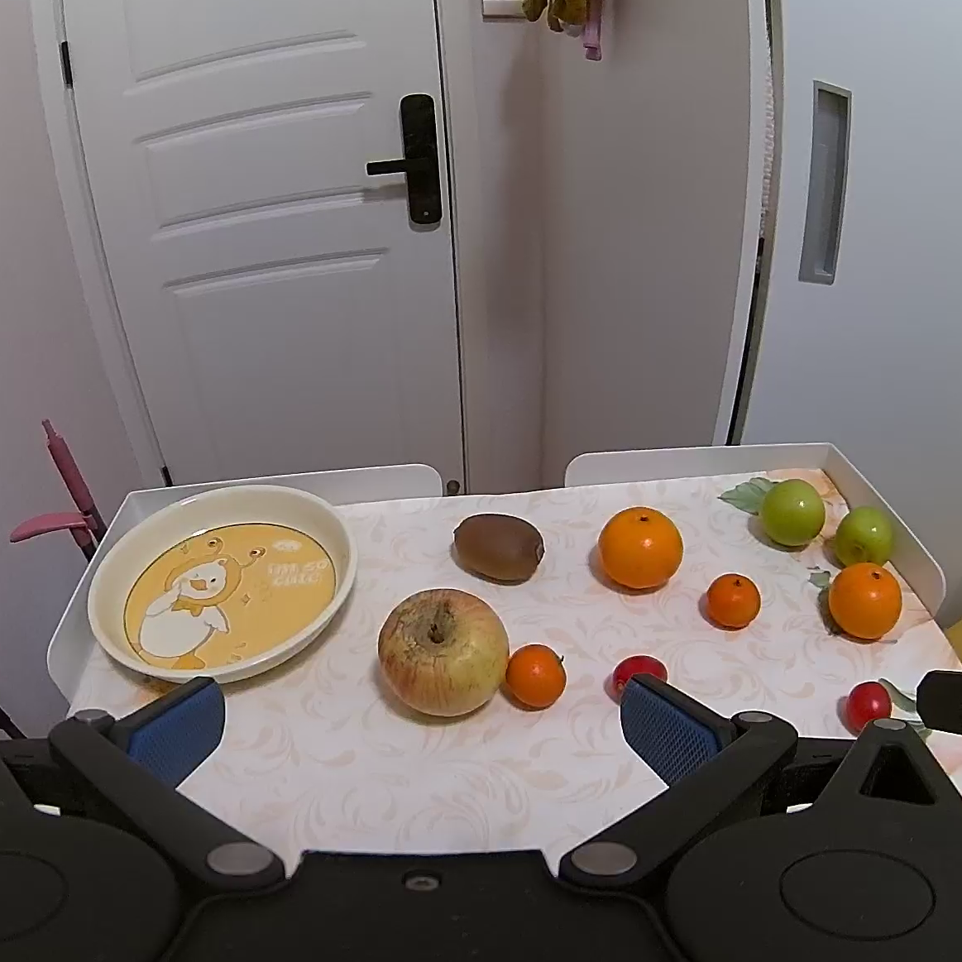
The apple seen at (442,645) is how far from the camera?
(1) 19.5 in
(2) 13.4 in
2

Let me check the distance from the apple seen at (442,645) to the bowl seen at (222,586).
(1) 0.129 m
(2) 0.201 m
2

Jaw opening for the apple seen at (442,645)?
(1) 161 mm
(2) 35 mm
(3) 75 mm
3

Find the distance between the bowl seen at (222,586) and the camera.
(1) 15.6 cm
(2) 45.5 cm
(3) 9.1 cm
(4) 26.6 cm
2

